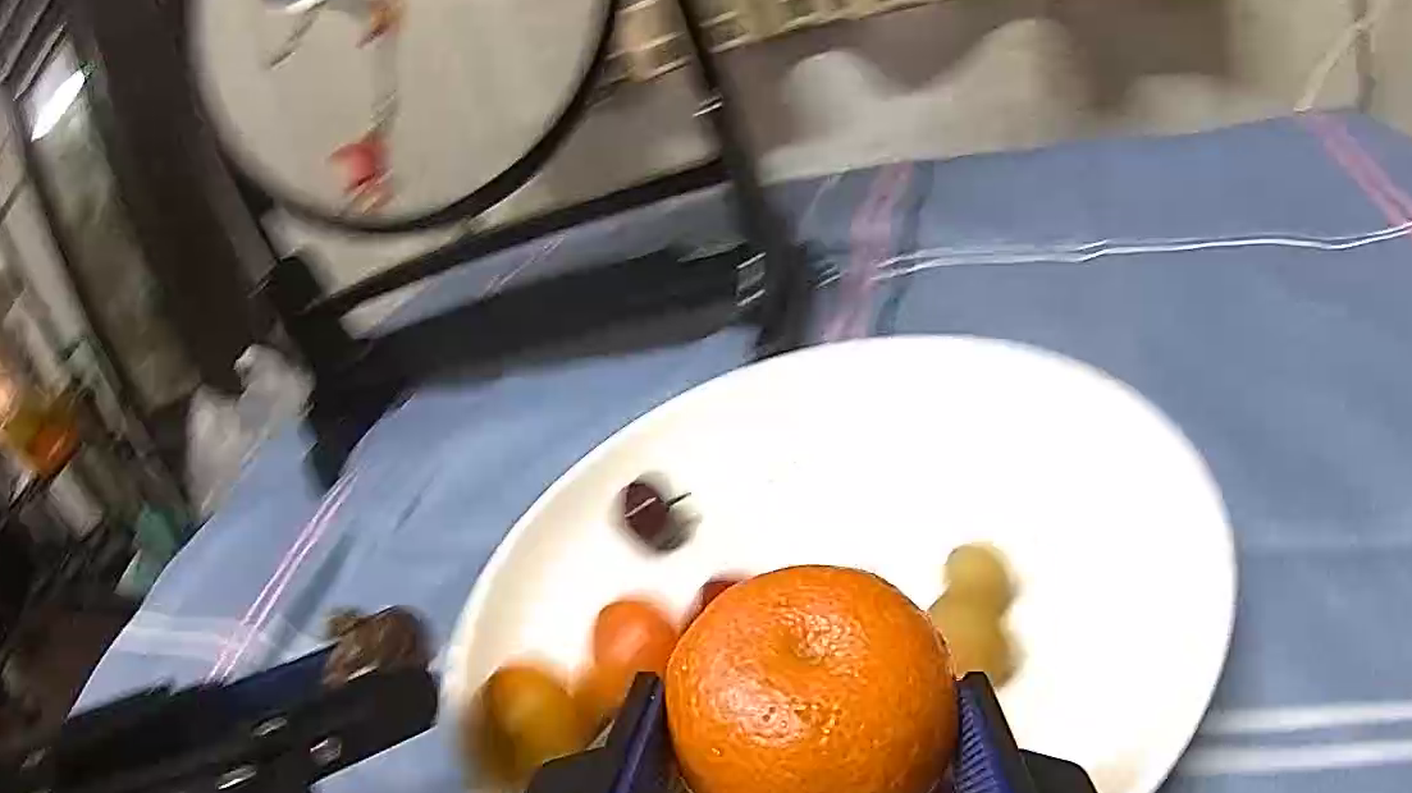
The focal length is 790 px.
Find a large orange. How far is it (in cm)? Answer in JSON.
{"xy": [812, 710], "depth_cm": 10.4}
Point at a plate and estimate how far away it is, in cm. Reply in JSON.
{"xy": [876, 457], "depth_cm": 32.0}
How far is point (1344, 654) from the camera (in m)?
0.20
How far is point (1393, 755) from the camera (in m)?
0.17
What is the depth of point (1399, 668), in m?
0.18
